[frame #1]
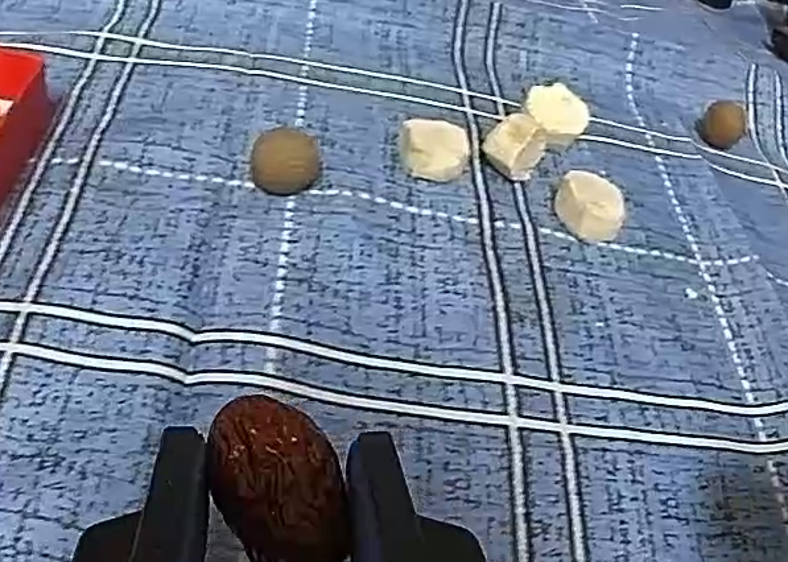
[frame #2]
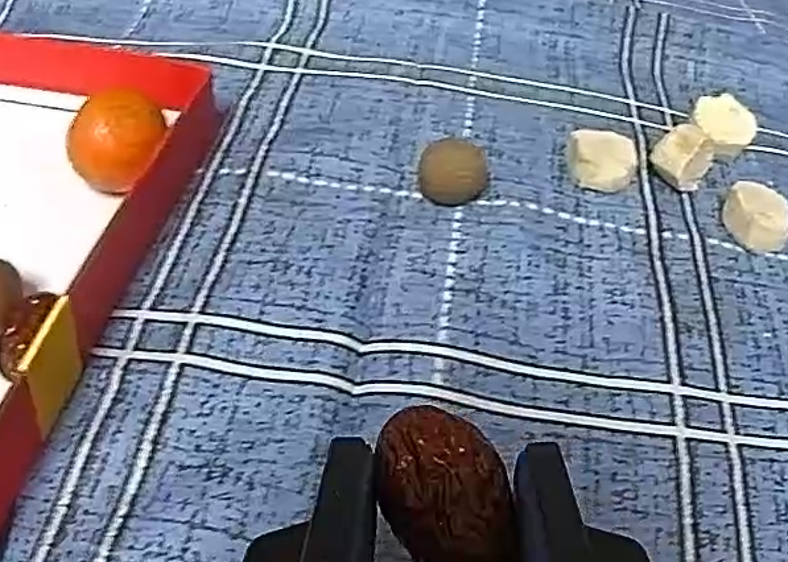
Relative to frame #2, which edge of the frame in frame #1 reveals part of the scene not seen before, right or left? right
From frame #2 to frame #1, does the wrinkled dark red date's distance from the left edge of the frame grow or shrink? shrink
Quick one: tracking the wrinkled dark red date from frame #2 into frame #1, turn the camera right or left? left
